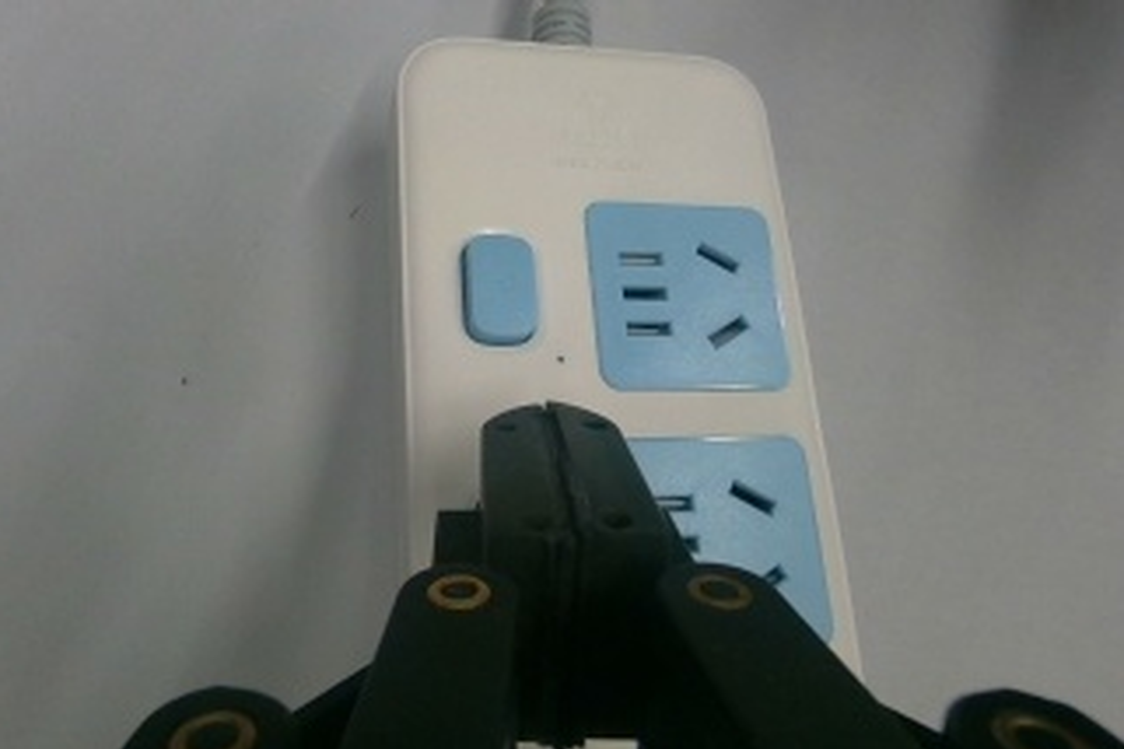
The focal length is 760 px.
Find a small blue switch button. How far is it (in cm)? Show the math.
Location: (502, 295)
Opposite edges: (463, 290), (533, 290)
Size in pixels = 533 - 463 = 70 px
True size ≈ 1.2 cm
Depth = focal length · true size / size in pixels = 760 · 1.2 / 70 = 13.0 cm
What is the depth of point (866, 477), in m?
0.161
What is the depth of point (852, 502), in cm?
15.9
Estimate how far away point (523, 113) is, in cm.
13.4
